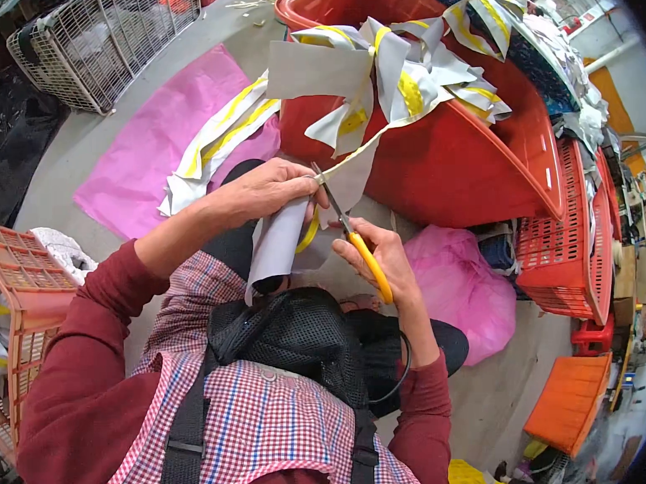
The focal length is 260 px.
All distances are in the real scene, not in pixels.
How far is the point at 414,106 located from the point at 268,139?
537mm

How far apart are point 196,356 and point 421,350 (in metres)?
0.285

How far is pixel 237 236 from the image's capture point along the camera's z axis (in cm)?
39.0

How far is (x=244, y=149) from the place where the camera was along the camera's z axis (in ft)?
2.568

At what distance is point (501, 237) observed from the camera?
75.6 cm

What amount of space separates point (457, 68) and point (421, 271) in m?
0.708

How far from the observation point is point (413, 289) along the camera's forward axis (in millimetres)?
308

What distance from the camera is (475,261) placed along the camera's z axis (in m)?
0.821

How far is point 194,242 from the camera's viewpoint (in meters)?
0.250

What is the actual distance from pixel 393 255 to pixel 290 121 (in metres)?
0.563

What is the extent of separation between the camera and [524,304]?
44.12 inches

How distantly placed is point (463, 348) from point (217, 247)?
54.0 centimetres

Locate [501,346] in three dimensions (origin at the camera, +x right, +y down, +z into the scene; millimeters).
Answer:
(747, 423, 810)

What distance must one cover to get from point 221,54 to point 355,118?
76.6 centimetres

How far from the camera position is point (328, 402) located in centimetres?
23.3

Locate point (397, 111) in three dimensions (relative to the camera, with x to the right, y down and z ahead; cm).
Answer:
(11.0, -18.6, 32.4)

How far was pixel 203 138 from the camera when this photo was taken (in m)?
0.759

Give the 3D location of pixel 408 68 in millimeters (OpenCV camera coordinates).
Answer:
(139, -269, 318)
